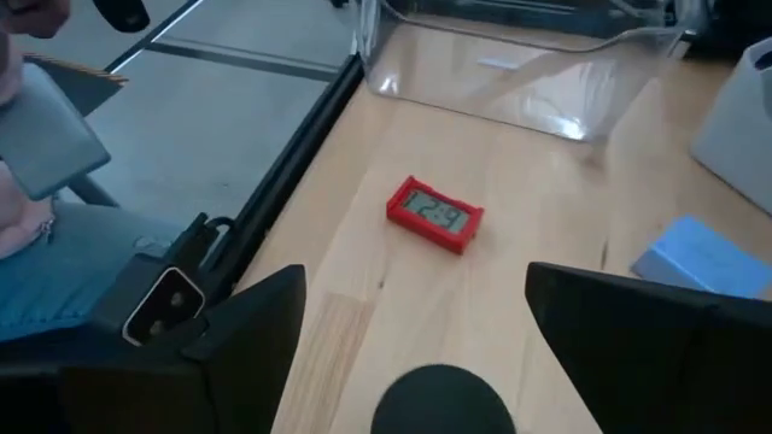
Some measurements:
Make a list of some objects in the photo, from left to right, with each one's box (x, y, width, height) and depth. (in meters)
clear plastic bin: [357, 0, 328, 141]; 0.392 m
red digital timer: [387, 176, 97, 78]; 0.288 m
blue block: [632, 216, 140, 82]; 0.237 m
gray plastic container: [691, 39, 81, 174]; 0.281 m

